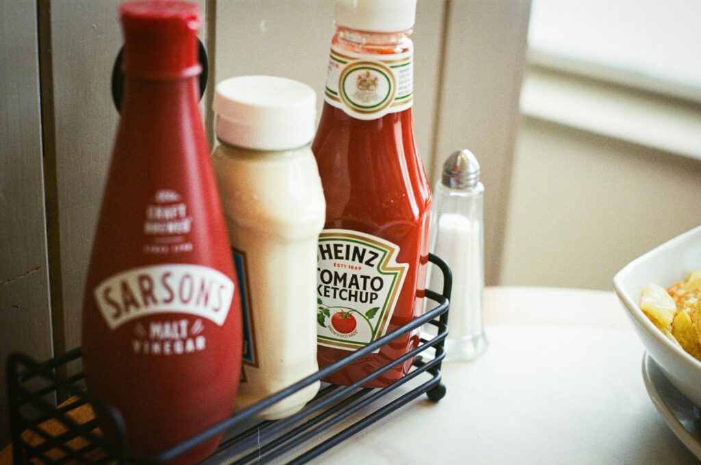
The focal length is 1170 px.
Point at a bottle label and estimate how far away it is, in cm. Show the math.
Location: (165, 293)
Opposite edges: (94, 297), (233, 290)
Size in pixels = sqrt((233 - 94)^2 + (297 - 290)^2) = 139 px
Actual size ≈ 5.5 cm
Distance from the camera = focal length * actual size / size in pixels = 1170 * 5.5 / 139 = 46.3 cm
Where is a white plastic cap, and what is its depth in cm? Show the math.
Location: (264, 112)
Opposite edges: (212, 108), (315, 116)
Size in pixels = sqrt((315 - 212)^2 + (116 - 108)^2) = 103 px
Actual size ≈ 4.4 cm
Distance from the camera = focal length * actual size / size in pixels = 1170 * 4.4 / 103 = 50.0 cm
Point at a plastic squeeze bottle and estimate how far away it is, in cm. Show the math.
Location: (270, 230)
Opposite edges: (262, 76), (285, 415)
Size in pixels = sqrt((285 - 262)^2 + (415 - 76)^2) = 340 px
Actual size ≈ 14.8 cm
Distance from the camera = focal length * actual size / size in pixels = 1170 * 14.8 / 340 = 50.9 cm
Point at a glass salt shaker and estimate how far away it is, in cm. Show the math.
Location: (461, 252)
Opposite edges: (457, 153), (465, 359)
Size in pixels = sqrt((465 - 457)^2 + (359 - 153)^2) = 206 px
Actual size ≈ 11.8 cm
Distance from the camera = focal length * actual size / size in pixels = 1170 * 11.8 / 206 = 67.0 cm
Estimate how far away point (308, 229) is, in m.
0.507
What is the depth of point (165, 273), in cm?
46.0
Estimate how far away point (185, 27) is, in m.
0.440
